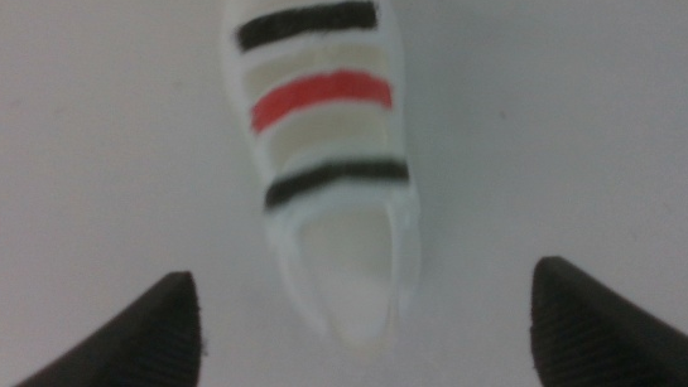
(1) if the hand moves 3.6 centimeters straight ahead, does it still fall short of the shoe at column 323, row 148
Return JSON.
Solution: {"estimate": true}
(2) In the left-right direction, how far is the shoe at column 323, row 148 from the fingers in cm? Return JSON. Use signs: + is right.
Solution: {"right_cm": -1.2}
